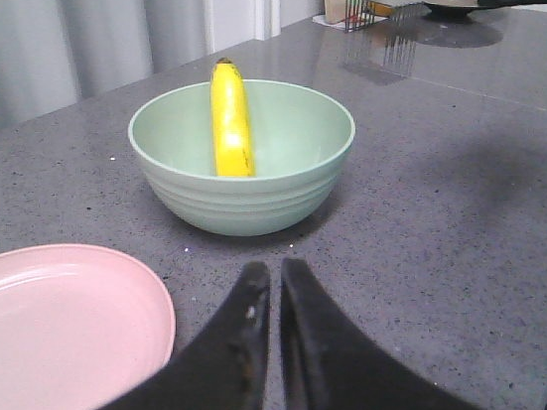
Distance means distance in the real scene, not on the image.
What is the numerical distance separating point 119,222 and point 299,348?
0.402 metres

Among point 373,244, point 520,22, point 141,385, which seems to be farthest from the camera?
point 520,22

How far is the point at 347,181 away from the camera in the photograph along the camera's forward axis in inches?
20.69

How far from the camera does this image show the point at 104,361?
0.330m

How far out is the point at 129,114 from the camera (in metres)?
0.639

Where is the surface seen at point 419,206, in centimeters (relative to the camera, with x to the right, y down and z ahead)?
(14.6, 0.2, 49.0)

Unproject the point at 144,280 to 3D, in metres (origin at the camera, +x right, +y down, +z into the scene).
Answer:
(-0.095, 0.056, 0.367)

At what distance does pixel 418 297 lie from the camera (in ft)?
1.279

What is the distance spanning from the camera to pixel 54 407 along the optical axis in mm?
305

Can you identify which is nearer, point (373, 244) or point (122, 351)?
point (122, 351)

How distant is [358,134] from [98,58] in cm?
39.2

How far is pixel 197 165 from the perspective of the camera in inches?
19.66

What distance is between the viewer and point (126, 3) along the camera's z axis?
70.0 cm

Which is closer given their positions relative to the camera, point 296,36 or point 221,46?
point 221,46

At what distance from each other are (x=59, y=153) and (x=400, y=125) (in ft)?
1.379

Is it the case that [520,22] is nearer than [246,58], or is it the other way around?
[246,58]

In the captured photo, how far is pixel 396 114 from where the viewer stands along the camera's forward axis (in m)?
0.664

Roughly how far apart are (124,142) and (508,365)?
0.449 m

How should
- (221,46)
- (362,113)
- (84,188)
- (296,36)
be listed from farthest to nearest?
(296,36) > (221,46) > (362,113) > (84,188)

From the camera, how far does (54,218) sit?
0.458m

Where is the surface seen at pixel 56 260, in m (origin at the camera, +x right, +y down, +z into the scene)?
(-0.169, 0.043, 0.387)

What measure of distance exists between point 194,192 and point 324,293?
0.280 m

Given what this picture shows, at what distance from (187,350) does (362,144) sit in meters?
0.542
